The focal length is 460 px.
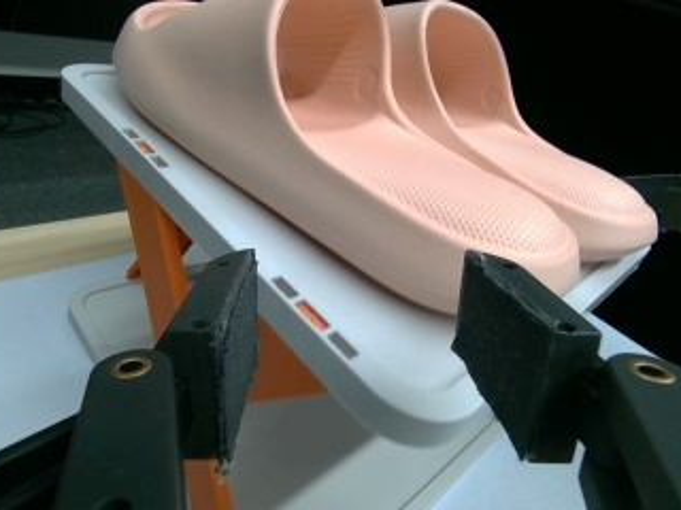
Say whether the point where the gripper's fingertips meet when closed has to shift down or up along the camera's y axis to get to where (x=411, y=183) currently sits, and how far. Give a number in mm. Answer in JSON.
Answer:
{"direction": "up", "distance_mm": 32}

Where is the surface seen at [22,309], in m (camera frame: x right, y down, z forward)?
(-0.221, 0.038, 0.309)

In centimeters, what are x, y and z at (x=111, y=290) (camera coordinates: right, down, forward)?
(-17.1, 2.6, 33.6)

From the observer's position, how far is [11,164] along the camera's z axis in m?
1.561

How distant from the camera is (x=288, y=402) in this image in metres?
0.307

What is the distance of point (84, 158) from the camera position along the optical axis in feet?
5.704

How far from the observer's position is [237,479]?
25.5 centimetres

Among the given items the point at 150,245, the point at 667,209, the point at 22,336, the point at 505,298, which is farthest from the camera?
the point at 22,336

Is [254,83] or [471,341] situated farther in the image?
[254,83]

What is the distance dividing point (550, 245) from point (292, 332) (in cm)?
8.8

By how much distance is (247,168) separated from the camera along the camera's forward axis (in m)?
0.174

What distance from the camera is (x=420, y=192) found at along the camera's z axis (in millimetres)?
155

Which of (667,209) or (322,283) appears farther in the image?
(667,209)

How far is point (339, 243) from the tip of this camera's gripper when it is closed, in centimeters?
4.7

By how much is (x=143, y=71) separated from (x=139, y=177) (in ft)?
0.179

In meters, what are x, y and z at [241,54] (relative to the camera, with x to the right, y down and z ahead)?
(-0.037, -0.076, 0.172)

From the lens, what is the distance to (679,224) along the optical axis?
0.264m

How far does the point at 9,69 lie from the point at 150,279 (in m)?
1.875

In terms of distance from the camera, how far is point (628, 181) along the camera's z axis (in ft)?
1.079

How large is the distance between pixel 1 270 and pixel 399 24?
34.9cm

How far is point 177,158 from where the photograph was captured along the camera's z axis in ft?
0.624

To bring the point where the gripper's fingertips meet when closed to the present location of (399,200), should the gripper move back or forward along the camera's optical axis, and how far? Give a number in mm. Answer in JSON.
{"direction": "forward", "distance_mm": 38}

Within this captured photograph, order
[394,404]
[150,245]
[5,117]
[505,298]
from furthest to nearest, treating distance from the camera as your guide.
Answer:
[5,117]
[150,245]
[394,404]
[505,298]

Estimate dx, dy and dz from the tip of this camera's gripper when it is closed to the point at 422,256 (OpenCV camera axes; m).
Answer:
(0.021, -0.007, 0.033)

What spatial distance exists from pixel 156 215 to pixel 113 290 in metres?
0.185

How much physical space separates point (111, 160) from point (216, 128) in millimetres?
1846

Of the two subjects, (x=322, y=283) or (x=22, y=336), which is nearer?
(x=322, y=283)
